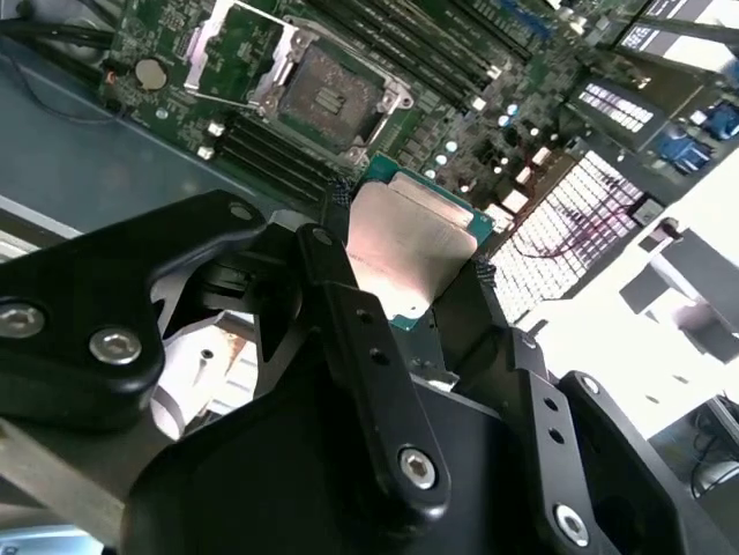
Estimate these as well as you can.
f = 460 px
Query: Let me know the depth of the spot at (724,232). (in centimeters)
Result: approx. 40.1 centimeters
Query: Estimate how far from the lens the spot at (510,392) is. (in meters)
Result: approx. 0.097 meters
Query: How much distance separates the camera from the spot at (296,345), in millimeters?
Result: approx. 92 millimeters
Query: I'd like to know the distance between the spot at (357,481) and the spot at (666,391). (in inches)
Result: approx. 23.2 inches
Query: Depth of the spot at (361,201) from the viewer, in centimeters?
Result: approx. 13.7 centimeters
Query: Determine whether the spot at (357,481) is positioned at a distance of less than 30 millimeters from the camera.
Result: no
